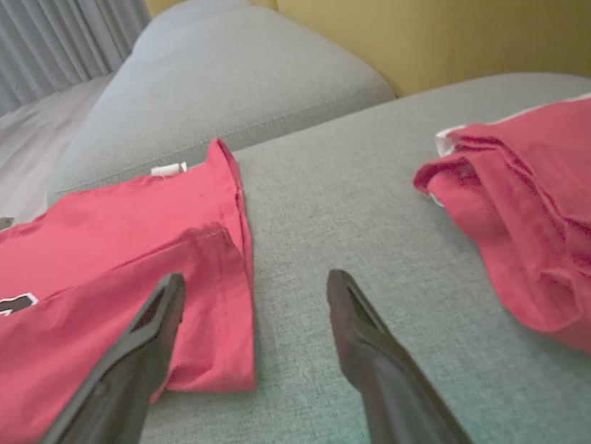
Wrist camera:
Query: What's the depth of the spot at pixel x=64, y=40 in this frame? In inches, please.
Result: Approximately 116.2 inches.
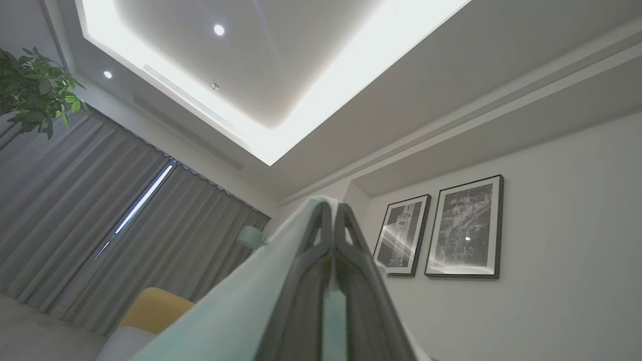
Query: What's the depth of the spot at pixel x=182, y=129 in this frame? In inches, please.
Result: Approximately 136.4 inches.
